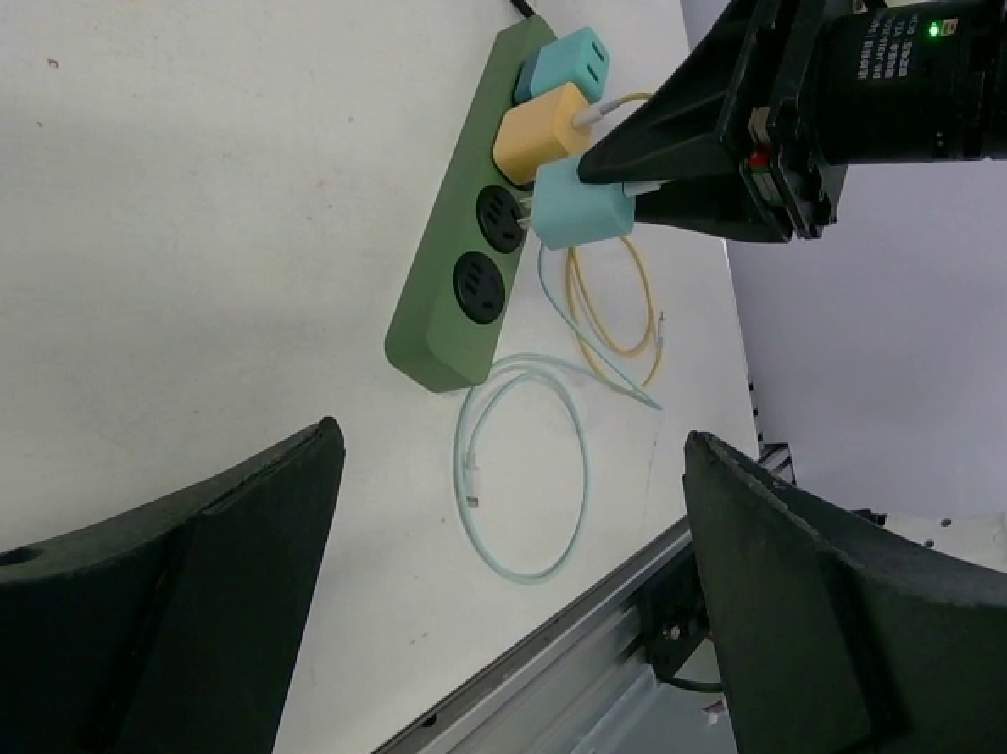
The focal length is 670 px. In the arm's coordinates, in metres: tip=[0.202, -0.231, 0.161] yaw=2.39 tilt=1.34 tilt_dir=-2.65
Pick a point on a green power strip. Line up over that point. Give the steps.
Green power strip: pixel (451, 304)
Where the gripper would land: (181, 482)
Gap right in the picture ≈ 0.098 m
Gap up in the picture ≈ 0.093 m
Picture right, in the arm's axes = (cos(yaw), sin(yaw)) = (cos(2.39), sin(2.39)) = (-0.731, 0.683)
Picture up, in the arm's axes = (-sin(yaw), cos(yaw)) = (-0.683, -0.731)
Move = gap right × picture right + gap up × picture up = 0.098 × (-0.731, 0.683) + 0.093 × (-0.683, -0.731) = (-0.135, -0.001) m
Target = tip + move = (0.202, -0.231) + (-0.135, -0.001) = (0.067, -0.232) m
Distance to move = √((-0.135)² + (-0.001)²) = 0.135 m
Already lined up (within 0.02 m)? 0.135 ≥ 0.02, so no
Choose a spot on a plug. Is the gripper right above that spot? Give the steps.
Plug: pixel (577, 58)
Where the gripper would land: (181, 482)
Gap right in the picture ≈ 0.128 m
Gap up in the picture ≈ 0.232 m
Picture right, in the arm's axes = (cos(yaw), sin(yaw)) = (cos(2.39), sin(2.39)) = (-0.731, 0.683)
Picture up, in the arm's axes = (-sin(yaw), cos(yaw)) = (-0.683, -0.731)
Move = gap right × picture right + gap up × picture up = 0.128 × (-0.731, 0.683) + 0.232 × (-0.683, -0.731) = (-0.252, -0.082) m
Target = tip + move = (0.202, -0.231) + (-0.252, -0.082) = (-0.050, -0.313) m
Distance to move = √((-0.252)² + (-0.082)²) = 0.265 m
Lined up (within 0.02 m)? 0.265 ≥ 0.02, so no
